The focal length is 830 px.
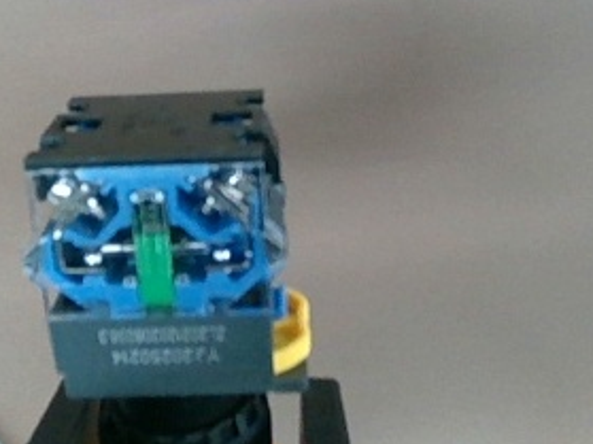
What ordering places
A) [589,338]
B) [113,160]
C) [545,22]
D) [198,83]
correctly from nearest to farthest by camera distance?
[113,160] < [545,22] < [198,83] < [589,338]

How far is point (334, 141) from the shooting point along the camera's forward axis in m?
0.422

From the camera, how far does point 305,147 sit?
0.425 metres

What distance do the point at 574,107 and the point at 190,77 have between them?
191mm

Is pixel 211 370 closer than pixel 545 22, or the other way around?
pixel 211 370

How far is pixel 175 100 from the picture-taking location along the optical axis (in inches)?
5.20

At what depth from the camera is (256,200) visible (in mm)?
115

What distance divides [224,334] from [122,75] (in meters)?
0.320

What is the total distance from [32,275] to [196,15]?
0.978 ft

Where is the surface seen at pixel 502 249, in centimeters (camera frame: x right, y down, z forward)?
(10.8, 1.3, 44.1)

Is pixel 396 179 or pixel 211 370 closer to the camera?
pixel 211 370

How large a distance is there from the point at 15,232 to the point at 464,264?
24.8cm

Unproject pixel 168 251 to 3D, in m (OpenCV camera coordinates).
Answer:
(-0.018, 0.004, 0.114)

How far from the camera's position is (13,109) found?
0.428m

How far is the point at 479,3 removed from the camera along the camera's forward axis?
0.384 meters

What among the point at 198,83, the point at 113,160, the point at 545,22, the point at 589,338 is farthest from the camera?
the point at 589,338

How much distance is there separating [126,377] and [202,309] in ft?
0.052

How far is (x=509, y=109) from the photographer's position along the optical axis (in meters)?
0.407

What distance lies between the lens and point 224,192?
11.4 cm

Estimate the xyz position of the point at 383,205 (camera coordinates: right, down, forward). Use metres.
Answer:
(0.045, -0.010, 0.436)

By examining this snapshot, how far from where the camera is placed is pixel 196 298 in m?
0.118
